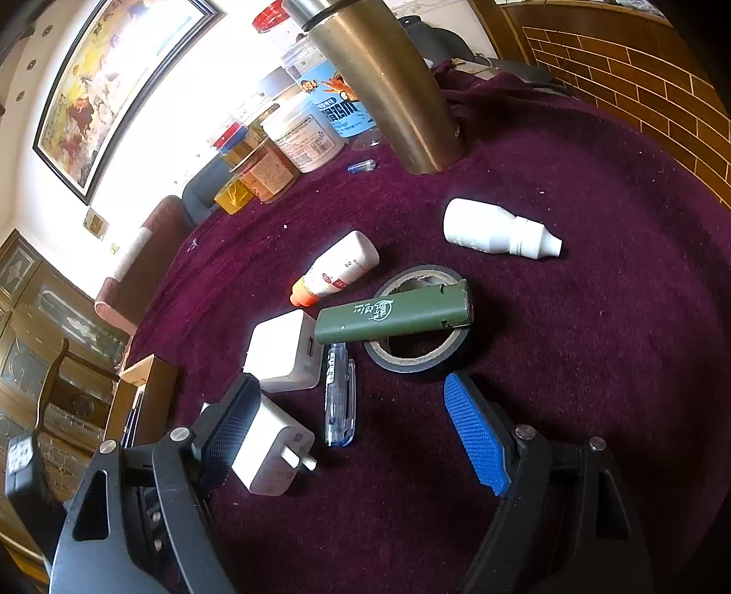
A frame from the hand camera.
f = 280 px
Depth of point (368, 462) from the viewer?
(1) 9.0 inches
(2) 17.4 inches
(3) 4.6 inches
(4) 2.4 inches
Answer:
(3) 4.6 inches
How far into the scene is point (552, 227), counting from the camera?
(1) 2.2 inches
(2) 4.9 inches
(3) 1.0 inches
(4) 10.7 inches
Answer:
(2) 4.9 inches
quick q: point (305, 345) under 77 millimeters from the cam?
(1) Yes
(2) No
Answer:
(2) No
